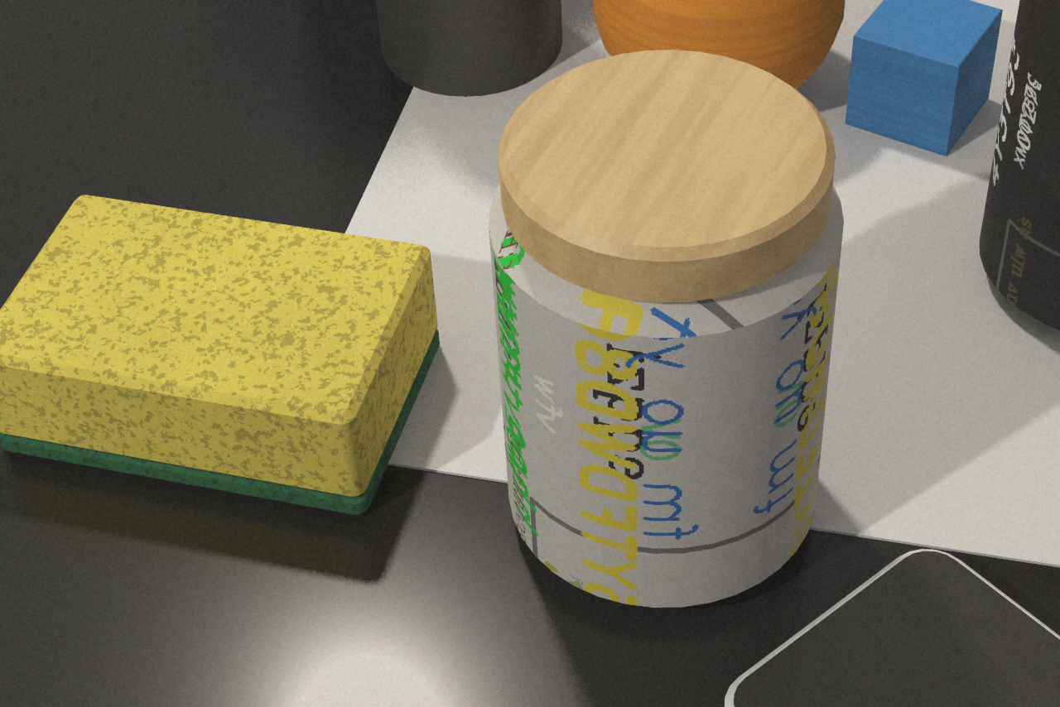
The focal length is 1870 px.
1. Any idea how far the cube near (922, 70) is from the jar near (665, 322)? Roughly is fine.
I get 0.21 m.
2. Give me the depth of the surface at (816, 348). Roughly is fine.
Around 0.40 m.
3. What's the distance between the sponge near (217, 351) and the surface at (633, 324)? Roughly is fine.
It comes to 0.13 m.
4. How far is the surface at (222, 436) from the surface at (219, 74)? Roughly is fine.
It's about 0.19 m.
5. So how far is the surface at (317, 478) from the surface at (45, 254)? Roughly is fine.
Roughly 0.10 m.
6. distance from the surface at (816, 348) to the surface at (749, 204)? Roughly is fine.
About 0.04 m, straight-line.
